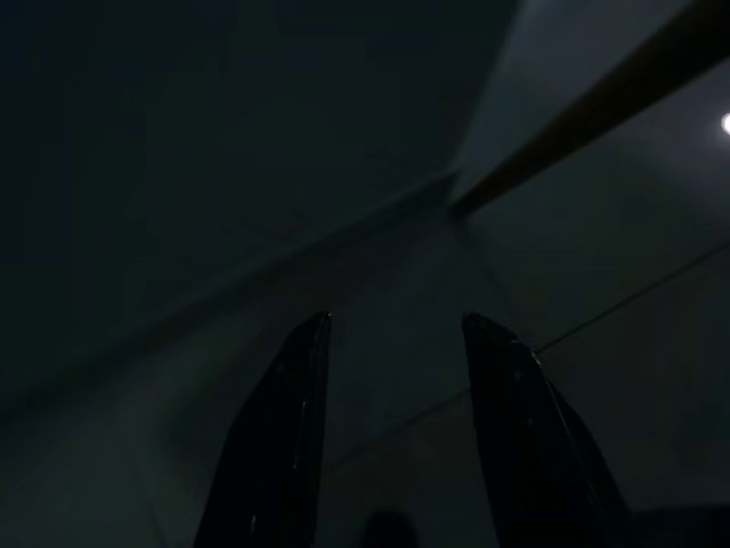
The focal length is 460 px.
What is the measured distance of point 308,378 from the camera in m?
0.082

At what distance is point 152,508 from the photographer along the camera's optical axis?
2.007ft

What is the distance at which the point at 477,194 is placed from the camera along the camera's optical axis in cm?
63.1

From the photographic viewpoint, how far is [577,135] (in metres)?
0.406

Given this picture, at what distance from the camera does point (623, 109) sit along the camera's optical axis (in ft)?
1.150

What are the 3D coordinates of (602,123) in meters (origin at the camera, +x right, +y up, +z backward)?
(0.200, 0.129, -0.376)

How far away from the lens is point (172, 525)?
1.971 ft

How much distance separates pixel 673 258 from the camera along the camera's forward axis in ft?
2.418

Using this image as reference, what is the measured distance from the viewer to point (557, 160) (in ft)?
1.481

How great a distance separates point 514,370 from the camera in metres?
0.081
